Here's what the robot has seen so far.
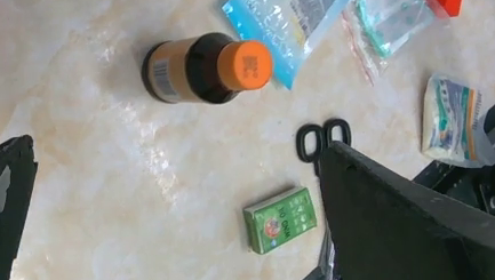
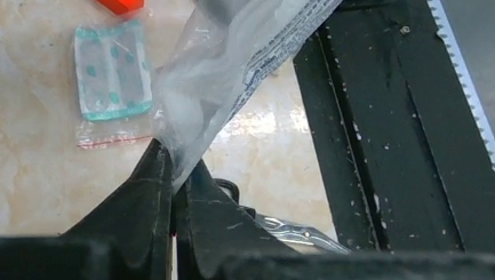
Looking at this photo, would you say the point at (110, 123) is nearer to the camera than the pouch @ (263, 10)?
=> nope
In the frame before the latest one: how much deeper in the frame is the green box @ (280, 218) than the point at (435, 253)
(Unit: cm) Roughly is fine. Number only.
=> 32
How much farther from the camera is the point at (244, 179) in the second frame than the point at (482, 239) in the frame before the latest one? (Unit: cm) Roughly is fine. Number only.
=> 34
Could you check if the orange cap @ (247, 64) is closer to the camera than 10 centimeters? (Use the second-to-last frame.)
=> nope
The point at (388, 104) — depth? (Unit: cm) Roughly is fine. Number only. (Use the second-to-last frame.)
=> 51
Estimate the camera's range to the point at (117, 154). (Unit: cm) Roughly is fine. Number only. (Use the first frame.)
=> 34
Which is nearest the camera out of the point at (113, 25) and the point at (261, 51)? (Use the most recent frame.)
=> point at (261, 51)
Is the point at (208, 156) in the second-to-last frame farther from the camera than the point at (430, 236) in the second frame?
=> nope
